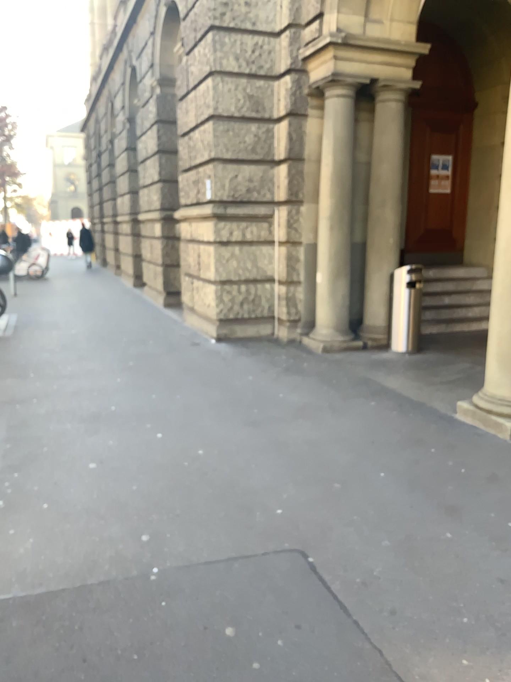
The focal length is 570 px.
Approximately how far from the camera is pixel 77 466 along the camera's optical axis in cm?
361

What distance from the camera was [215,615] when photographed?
7.46ft

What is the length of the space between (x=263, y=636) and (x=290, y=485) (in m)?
1.28

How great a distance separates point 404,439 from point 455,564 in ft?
4.87

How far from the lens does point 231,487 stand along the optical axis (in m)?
3.37

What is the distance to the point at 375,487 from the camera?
338 centimetres

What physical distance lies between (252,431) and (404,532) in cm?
158

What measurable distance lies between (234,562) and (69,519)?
93cm

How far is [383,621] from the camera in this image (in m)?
2.28

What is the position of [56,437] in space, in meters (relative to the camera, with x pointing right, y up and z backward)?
(-1.41, -0.74, -4.08)

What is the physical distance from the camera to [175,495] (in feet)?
10.7

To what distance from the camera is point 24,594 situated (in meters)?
2.38

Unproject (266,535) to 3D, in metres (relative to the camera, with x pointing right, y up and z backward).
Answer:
(0.06, -1.01, -2.87)

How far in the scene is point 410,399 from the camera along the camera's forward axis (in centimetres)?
491

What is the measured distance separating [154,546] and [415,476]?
5.43 feet

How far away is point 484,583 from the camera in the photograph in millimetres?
2506

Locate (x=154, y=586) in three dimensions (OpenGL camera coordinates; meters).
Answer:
(-0.43, -1.08, -2.45)
